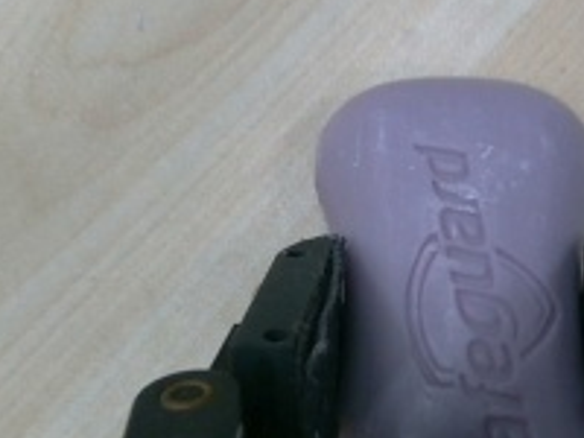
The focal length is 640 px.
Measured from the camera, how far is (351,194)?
0.325ft

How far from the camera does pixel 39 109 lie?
153 millimetres

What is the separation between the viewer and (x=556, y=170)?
0.092 m

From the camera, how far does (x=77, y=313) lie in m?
0.145

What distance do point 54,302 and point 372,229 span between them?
83 millimetres

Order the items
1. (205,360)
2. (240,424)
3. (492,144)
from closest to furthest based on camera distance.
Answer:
(240,424) < (492,144) < (205,360)

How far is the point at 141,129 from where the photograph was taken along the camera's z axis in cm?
14.7

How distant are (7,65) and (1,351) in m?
0.063

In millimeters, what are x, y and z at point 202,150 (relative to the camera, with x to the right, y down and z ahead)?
(-18, -15, 144)

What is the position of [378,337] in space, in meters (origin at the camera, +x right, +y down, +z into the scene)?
(0.012, 0.016, 0.086)

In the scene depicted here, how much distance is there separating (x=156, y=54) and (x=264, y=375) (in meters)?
0.098

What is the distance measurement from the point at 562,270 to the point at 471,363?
22 mm

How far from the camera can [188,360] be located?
13.9 cm

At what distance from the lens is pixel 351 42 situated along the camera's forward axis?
140 mm

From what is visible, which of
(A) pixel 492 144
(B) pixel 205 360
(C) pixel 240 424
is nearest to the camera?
(C) pixel 240 424

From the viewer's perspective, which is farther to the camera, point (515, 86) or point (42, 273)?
point (42, 273)

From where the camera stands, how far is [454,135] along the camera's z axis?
0.310 ft

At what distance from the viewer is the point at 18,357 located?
14.7cm

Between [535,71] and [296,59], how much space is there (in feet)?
0.171

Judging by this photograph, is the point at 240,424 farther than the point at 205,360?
No

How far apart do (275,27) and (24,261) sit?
74mm

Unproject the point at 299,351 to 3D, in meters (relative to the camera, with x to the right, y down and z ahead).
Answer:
(0.001, 0.015, 0.072)

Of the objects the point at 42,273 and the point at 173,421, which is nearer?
the point at 173,421
